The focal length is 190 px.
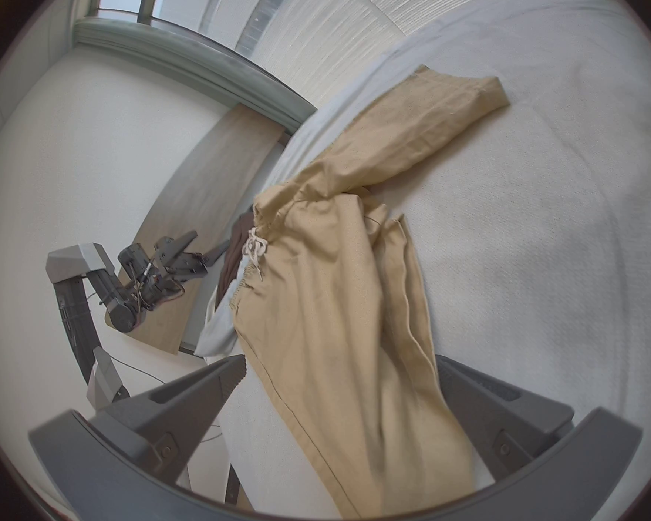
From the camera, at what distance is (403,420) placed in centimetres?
7.8

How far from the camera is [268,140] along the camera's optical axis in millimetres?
1116

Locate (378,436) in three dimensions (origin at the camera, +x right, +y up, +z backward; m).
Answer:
(0.029, -0.100, -0.083)

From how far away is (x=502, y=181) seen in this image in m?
0.083

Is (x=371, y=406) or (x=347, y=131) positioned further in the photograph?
(x=347, y=131)

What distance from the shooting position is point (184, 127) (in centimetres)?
87.0

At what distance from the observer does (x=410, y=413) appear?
0.078 metres

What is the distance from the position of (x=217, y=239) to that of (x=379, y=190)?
93.0 centimetres

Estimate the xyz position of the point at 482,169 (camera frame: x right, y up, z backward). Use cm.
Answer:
(10.4, 6.1, -9.7)

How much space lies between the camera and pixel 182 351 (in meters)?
0.749

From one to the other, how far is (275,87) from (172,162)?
2.455 ft

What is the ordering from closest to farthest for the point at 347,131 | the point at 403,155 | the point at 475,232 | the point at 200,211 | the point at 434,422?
the point at 434,422 < the point at 475,232 < the point at 403,155 < the point at 347,131 < the point at 200,211

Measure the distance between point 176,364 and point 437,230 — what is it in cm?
112.4

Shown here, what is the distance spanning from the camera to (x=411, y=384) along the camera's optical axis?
0.088 meters

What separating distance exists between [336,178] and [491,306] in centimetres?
16.8

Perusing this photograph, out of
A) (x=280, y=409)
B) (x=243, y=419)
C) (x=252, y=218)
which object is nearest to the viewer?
(x=280, y=409)

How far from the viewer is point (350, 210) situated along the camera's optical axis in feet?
0.534

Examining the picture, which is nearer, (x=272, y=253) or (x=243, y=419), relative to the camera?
(x=243, y=419)

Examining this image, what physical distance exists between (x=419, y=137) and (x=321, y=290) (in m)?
0.160

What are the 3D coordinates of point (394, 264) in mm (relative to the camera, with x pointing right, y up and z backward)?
(47, -3, -125)

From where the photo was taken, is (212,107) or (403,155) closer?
(403,155)

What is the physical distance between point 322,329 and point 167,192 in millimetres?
1095

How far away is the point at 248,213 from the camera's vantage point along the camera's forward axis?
535 millimetres
